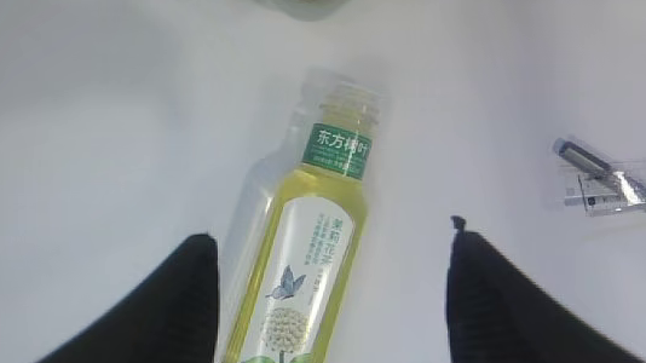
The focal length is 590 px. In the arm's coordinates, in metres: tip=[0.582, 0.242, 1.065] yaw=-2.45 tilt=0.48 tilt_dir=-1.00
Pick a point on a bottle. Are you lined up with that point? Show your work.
Bottle: at (298, 309)
Spot straight below the gripper: (304, 216)
Gap right in the image ≈ -0.003 m
Gap up in the image ≈ -0.054 m
Image right, in the arm's axes = (cos(yaw), sin(yaw)) = (cos(-2.45), sin(-2.45)) = (-0.770, -0.638)
Image up, in the arm's axes = (-sin(yaw), cos(yaw)) = (0.638, -0.770)
Move = gap right × image right + gap up × image up = -0.003 × (-0.770, -0.638) + (-0.054) × (0.638, -0.770) = (-0.032, 0.043) m
Target = tip + move = (0.582, 0.242) + (-0.032, 0.043) = (0.550, 0.285) m
Length of the move = √((-0.032)² + 0.043²) = 0.054 m
Lined up (within 0.02 m)? 0.054 ≥ 0.02, so no
